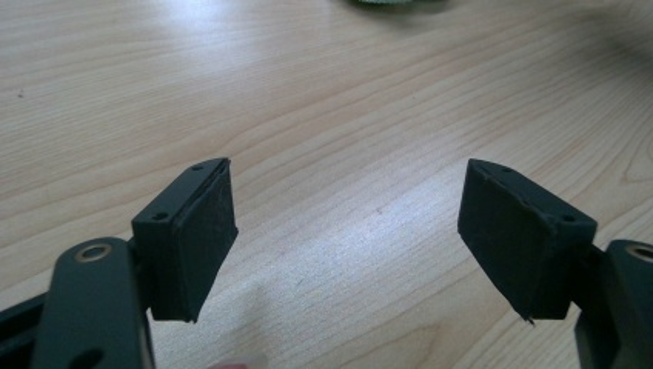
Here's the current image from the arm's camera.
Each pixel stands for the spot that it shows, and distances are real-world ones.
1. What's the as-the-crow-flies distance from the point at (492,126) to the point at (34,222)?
9.2 in
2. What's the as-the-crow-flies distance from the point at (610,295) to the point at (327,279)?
3.8 in
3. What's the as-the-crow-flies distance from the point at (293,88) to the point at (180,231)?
5.8 in
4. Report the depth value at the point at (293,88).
7.9 in
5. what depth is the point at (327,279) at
5.5 in
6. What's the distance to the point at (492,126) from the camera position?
7.7 in
